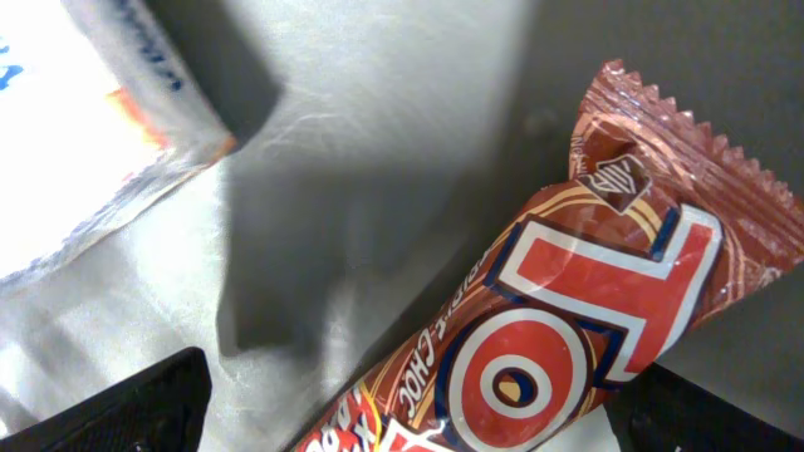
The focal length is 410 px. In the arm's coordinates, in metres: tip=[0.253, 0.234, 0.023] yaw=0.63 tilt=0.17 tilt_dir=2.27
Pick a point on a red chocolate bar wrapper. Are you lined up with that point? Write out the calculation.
Red chocolate bar wrapper: pixel (632, 250)
Where the gripper would land: (401, 370)
Offset right in the picture ≈ 0.037 m
Offset up in the picture ≈ 0.037 m
Picture right, in the arm's axes = (cos(yaw), sin(yaw)) = (cos(0.63), sin(0.63)) = (0.808, 0.589)
Picture up, in the arm's axes = (-sin(yaw), cos(yaw)) = (-0.589, 0.808)
Move = offset right × picture right + offset up × picture up = 0.037 × (0.808, 0.589) + 0.037 × (-0.589, 0.808) = (0.008, 0.052) m
Goal = tip + move = (0.253, 0.234) + (0.008, 0.052) = (0.261, 0.286) m
Length of the move = √(0.008² + 0.052²) = 0.053 m
Lined up (within 0.02 m)? 0.053 ≥ 0.02, so no
